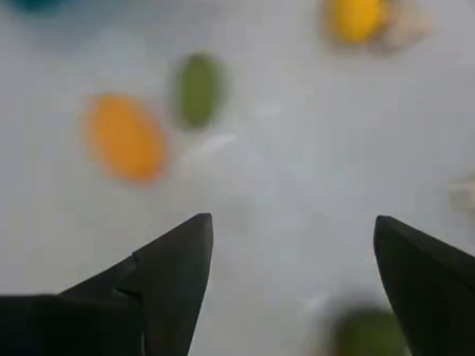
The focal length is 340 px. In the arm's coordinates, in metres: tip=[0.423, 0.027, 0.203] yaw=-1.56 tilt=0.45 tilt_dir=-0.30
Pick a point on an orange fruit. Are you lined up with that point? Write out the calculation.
Orange fruit: at (127, 137)
Going straight down, the gripper lands at: (243, 203)
Offset right in the picture ≈ -0.090 m
Offset up in the picture ≈ 0.049 m
Picture right, in the arm's axes = (cos(yaw), sin(yaw)) = (cos(-1.56), sin(-1.56)) = (0.011, -1.000)
Picture up, in the arm's axes = (-sin(yaw), cos(yaw)) = (1.000, 0.011)
Move = offset right · picture right + offset up · picture up = -0.090 · (0.011, -1.000) + 0.049 · (1.000, 0.011) = (0.048, 0.091) m
New position = tip + move = (0.423, 0.027) + (0.048, 0.091) = (0.471, 0.118) m
Distance to move = √(0.048² + 0.091²) = 0.103 m
Lined up (within 0.02 m)? 0.103 ≥ 0.02, so no
